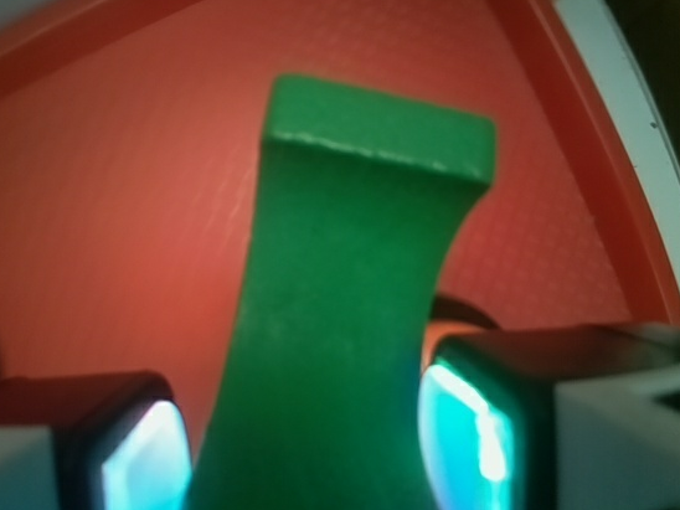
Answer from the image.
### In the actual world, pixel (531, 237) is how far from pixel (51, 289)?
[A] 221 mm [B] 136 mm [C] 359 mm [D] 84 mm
[A]

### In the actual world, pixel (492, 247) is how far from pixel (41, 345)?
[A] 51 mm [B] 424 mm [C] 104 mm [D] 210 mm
[D]

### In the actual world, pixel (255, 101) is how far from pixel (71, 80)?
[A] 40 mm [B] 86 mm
[B]

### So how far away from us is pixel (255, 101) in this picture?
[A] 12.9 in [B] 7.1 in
[B]

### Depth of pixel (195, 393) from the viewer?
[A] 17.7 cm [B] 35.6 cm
[A]

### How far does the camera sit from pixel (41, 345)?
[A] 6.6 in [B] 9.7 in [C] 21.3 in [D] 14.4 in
[A]

